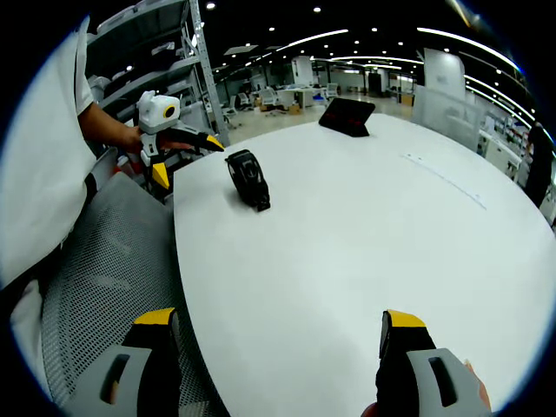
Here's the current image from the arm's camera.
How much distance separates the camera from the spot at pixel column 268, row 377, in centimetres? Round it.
approximately 13 cm
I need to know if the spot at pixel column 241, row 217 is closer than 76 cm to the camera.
yes
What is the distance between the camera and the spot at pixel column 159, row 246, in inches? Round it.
approximately 11 in
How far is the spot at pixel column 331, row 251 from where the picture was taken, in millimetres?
approximately 223 mm
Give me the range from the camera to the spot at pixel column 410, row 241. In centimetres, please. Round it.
approximately 21 cm
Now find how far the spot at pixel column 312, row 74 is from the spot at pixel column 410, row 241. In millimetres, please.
approximately 6218 mm
